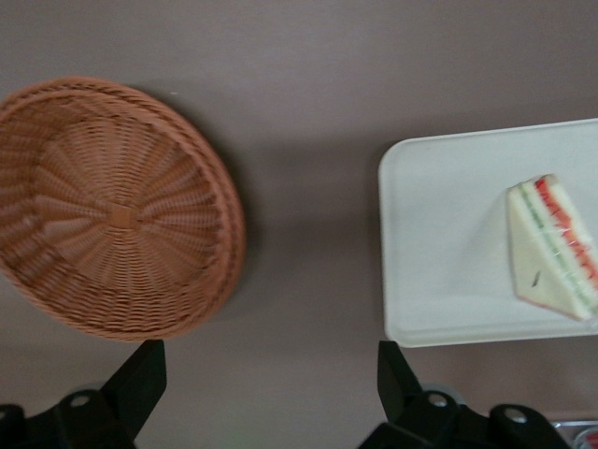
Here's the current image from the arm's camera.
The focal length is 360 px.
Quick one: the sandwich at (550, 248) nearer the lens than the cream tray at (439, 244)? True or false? true
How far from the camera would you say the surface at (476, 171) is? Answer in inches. 15.5 in
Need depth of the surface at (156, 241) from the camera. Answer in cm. 42.6 cm
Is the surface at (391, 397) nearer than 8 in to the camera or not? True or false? true
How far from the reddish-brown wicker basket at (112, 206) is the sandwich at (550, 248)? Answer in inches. 18.6 in
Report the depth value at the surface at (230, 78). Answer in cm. 37.0 cm
